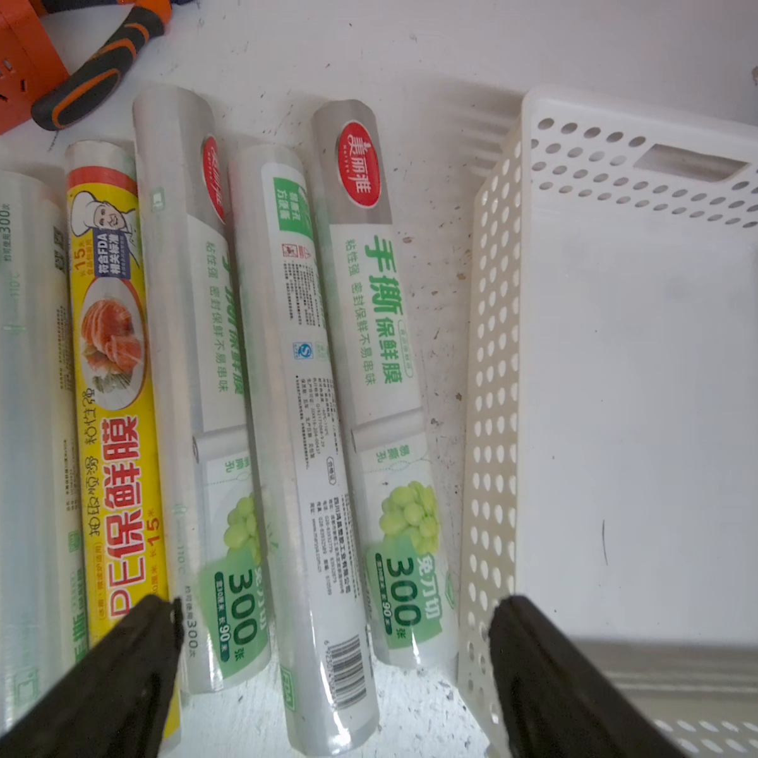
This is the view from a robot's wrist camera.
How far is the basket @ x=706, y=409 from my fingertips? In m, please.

Roughly 0.339 m.

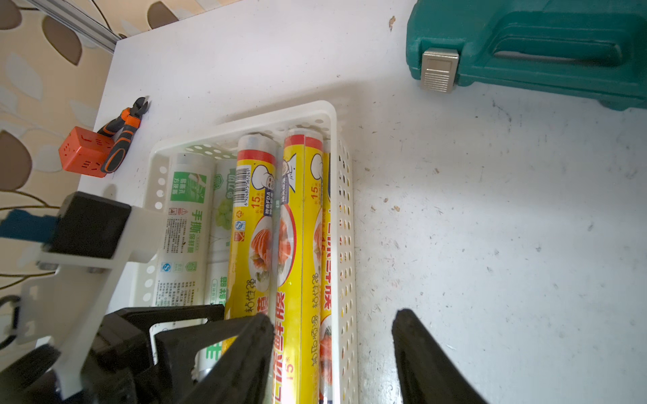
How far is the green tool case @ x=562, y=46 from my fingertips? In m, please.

Roughly 0.273 m.

